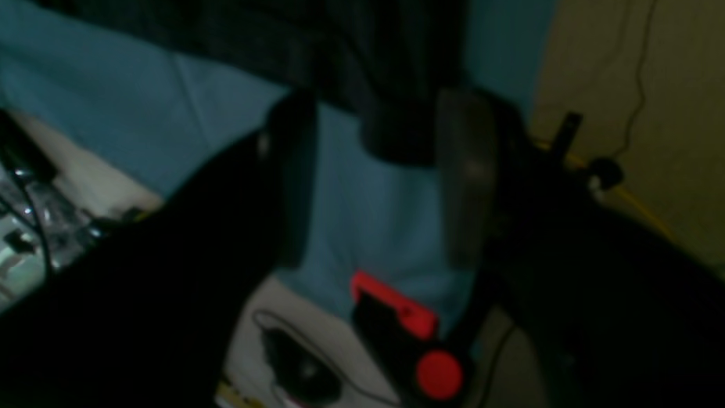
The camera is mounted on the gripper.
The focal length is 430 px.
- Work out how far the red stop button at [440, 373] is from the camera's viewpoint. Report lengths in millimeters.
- approximately 225 millimeters
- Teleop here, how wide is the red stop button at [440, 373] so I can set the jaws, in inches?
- approximately 1.0 inches
